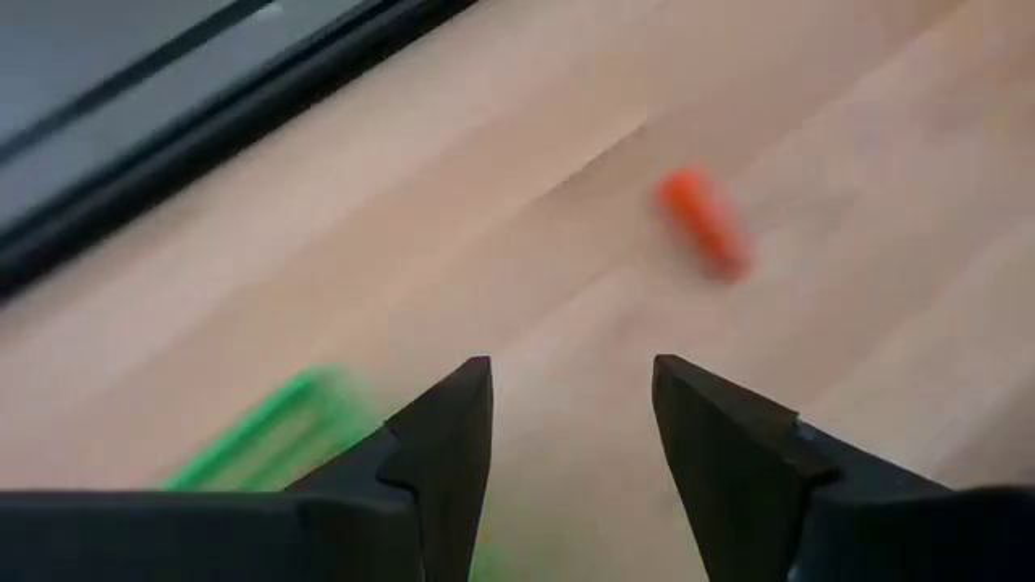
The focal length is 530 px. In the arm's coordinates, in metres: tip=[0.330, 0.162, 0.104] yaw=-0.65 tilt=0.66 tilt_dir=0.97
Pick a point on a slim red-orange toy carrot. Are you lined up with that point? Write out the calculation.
Slim red-orange toy carrot: pixel (696, 209)
Going straight down, the gripper lands at: (558, 425)
Gap right in the picture ≈ 0.063 m
Gap up in the picture ≈ 0.093 m
Picture right, in the arm's axes = (cos(yaw), sin(yaw)) = (cos(-0.65), sin(-0.65)) = (0.796, -0.605)
Picture up, in the arm's axes = (-sin(yaw), cos(yaw)) = (0.605, 0.796)
Move = gap right * picture right + gap up * picture up = 0.063 * (0.796, -0.605) + 0.093 * (0.605, 0.796) = (0.106, 0.036) m
Target = tip + move = (0.330, 0.162) + (0.106, 0.036) = (0.436, 0.198) m
Distance to move = sqrt(0.106^2 + 0.036^2) = 0.112 m
Lined up (within 0.02 m)? 0.112 >= 0.02, so no
